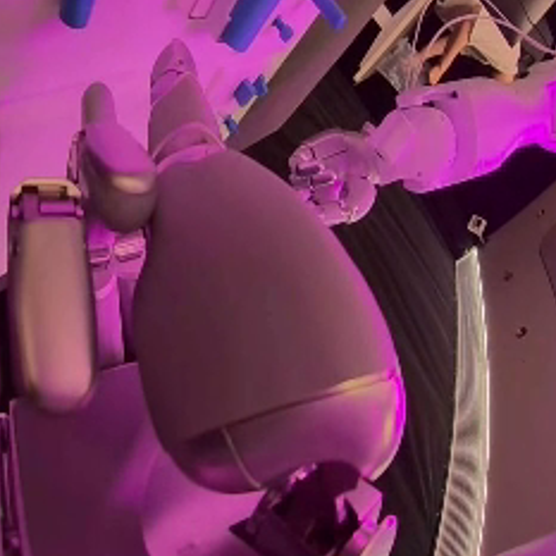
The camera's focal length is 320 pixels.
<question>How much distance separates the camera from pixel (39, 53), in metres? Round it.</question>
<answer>I'd estimate 0.10 metres.</answer>
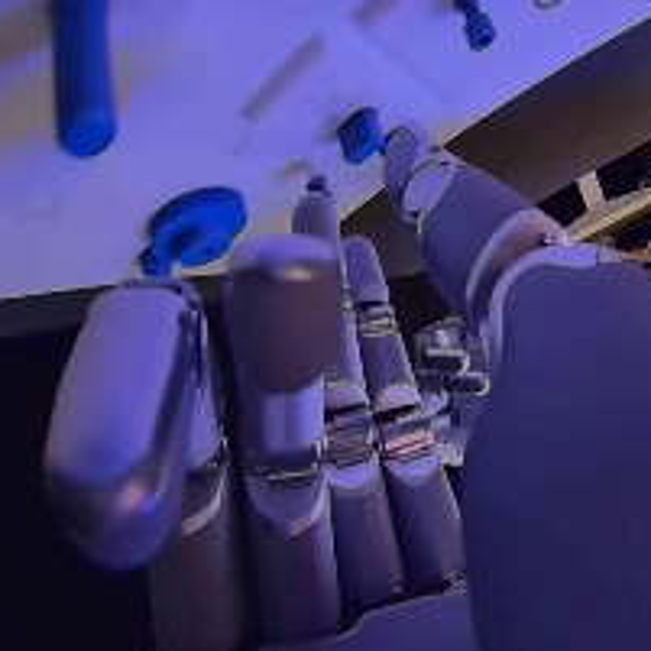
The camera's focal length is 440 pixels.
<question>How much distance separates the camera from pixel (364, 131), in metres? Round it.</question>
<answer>I'd estimate 0.23 metres.</answer>
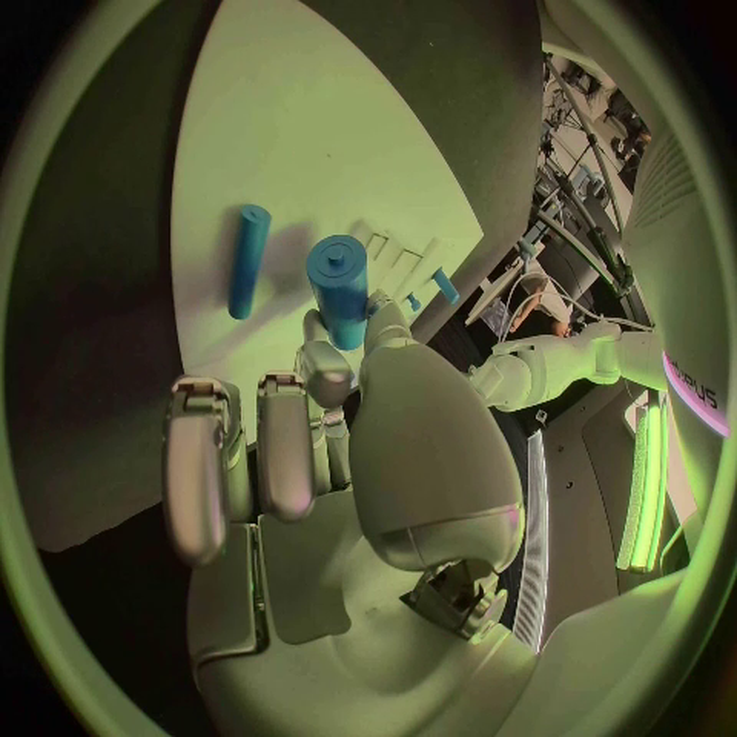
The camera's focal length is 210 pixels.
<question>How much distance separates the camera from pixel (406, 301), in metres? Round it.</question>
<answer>I'd estimate 0.28 metres.</answer>
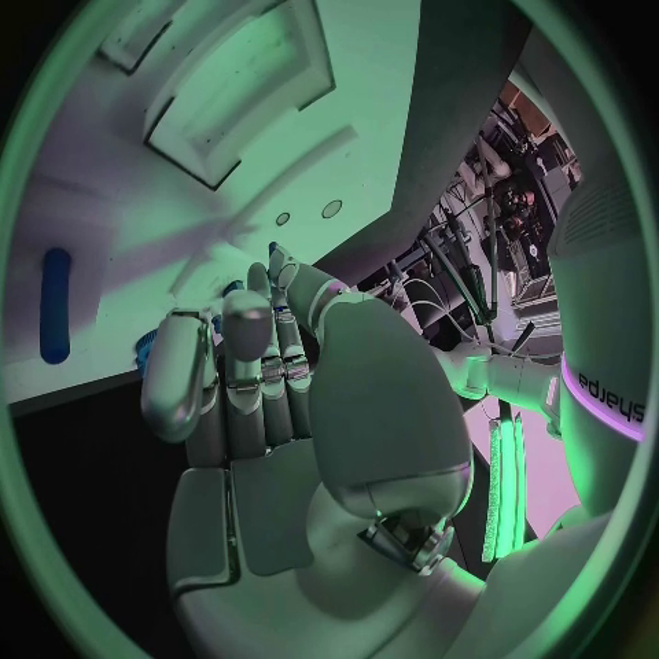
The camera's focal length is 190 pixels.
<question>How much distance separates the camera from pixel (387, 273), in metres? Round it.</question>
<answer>I'd estimate 1.46 metres.</answer>
